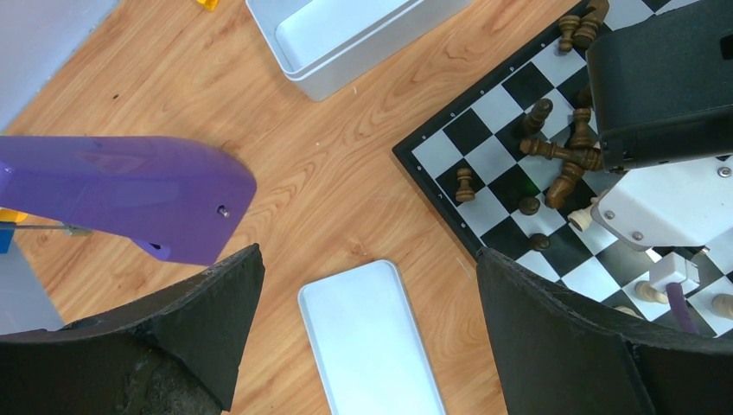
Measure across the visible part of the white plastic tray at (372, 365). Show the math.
Actual span ≈ 10.2 cm
Edge pixels: (318, 368), (419, 334)
Span in pixels = sqrt((419 - 318)^2 + (368 - 334)^2) = 107 px
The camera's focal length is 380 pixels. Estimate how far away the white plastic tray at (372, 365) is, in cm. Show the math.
Distance from the camera = focal length * actual span / span in pixels = 380 * 10.2 / 107 = 36.2 cm
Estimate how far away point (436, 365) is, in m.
0.335
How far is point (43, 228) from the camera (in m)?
0.445
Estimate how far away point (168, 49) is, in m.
0.424
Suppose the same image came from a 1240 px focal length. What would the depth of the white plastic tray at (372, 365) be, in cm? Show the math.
Distance from the camera = focal length * actual span / span in pixels = 1240 * 10.2 / 107 = 118.2 cm
